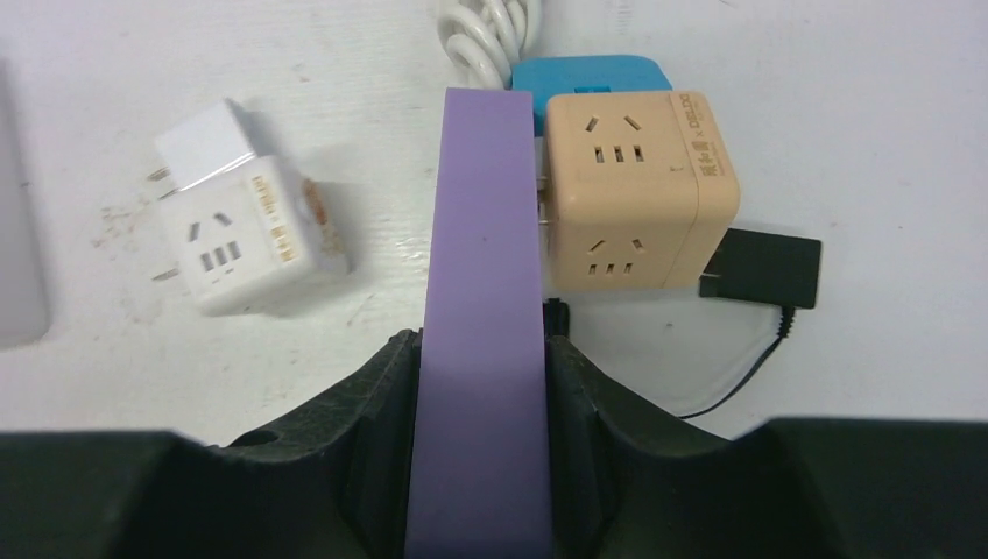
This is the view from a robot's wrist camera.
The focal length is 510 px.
[request] Pick the farther one: the beige cube plug adapter at (643, 197) or the small adapter at (248, 226). Use a full sentence.
[reply] From the camera's viewpoint, the farther of the beige cube plug adapter at (643, 197) and the small adapter at (248, 226) is the small adapter.
[request] The small adapter at (248, 226) — how wide is it in reality? Use a full sentence.
[reply] The small adapter at (248, 226) measures 62 mm across.
[request] Please compute the straight-line distance between the beige cube plug adapter at (643, 197) and the small adapter at (248, 226). Use a full sentence.
[reply] The segment joining the beige cube plug adapter at (643, 197) and the small adapter at (248, 226) has a length of 161 mm.
